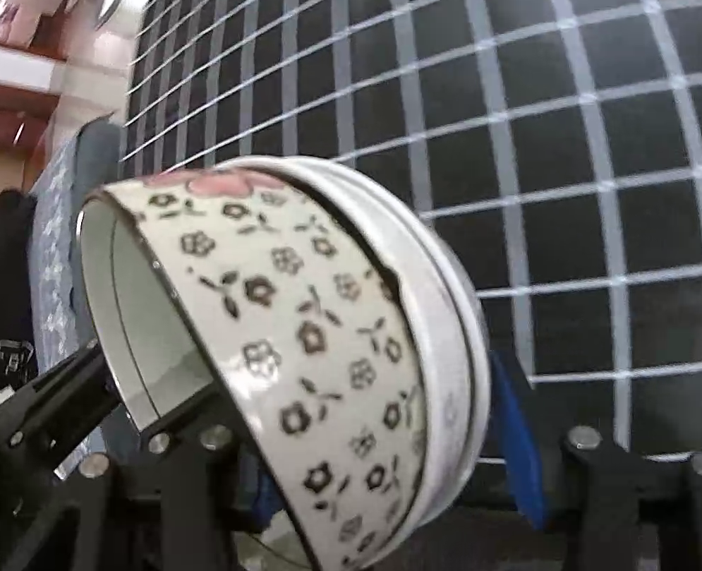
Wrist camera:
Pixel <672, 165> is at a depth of 16 cm.
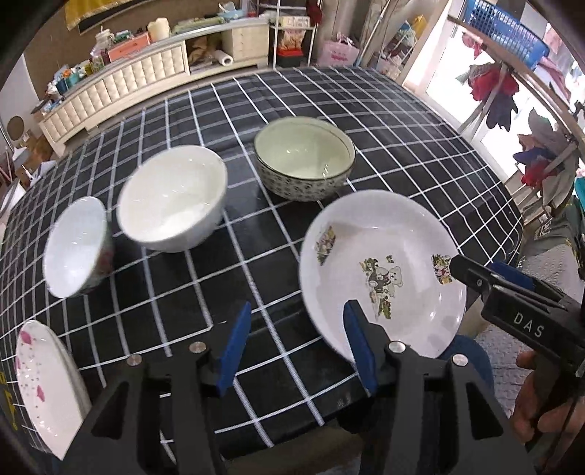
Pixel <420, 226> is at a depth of 22 cm.
